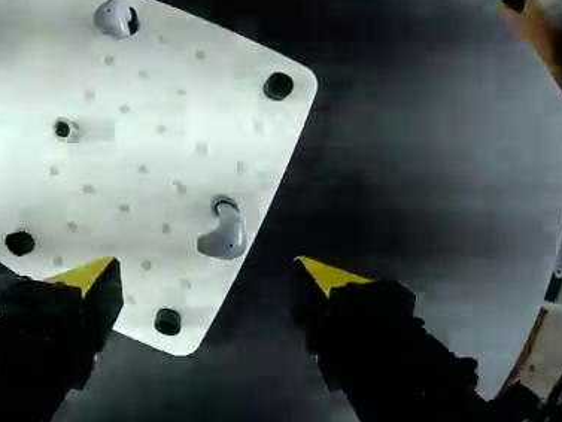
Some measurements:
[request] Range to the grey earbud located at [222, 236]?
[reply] 11.3 centimetres.
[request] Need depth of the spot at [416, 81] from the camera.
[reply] 17.9 centimetres.
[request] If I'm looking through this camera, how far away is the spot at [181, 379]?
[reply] 15.2 centimetres.
